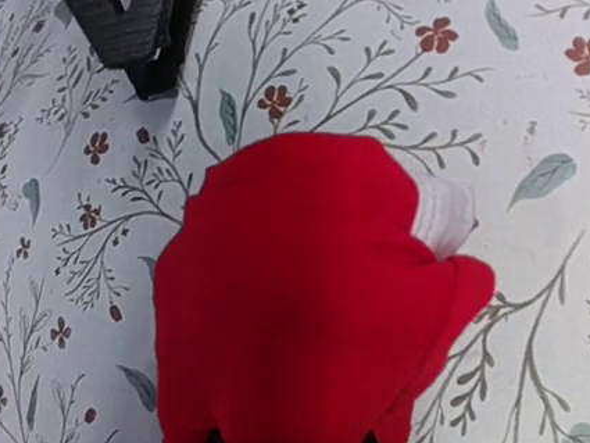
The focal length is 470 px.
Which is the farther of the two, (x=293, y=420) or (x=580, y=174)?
(x=580, y=174)

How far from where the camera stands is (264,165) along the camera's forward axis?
0.081 m

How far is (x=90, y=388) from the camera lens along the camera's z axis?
0.191 metres

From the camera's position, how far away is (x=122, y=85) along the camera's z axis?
0.227 meters

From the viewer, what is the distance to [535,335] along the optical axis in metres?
0.143

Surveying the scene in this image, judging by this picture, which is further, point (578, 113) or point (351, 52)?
point (351, 52)

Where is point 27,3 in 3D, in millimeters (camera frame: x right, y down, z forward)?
(-199, -160, 286)

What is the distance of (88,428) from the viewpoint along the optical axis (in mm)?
187

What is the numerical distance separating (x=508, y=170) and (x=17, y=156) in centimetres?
25.5

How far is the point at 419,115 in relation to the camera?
0.570ft

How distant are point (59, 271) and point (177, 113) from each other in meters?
0.097

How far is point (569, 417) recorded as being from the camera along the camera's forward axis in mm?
132

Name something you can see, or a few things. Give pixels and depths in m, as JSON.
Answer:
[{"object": "underwear", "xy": [307, 308], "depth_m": 0.072}]

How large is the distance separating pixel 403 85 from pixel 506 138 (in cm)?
4.6

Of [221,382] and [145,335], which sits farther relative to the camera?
[145,335]

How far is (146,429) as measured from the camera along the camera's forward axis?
17.8 cm

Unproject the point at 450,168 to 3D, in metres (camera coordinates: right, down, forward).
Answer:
(0.057, -0.019, 0.165)

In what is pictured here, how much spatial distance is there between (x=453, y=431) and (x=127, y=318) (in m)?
0.138
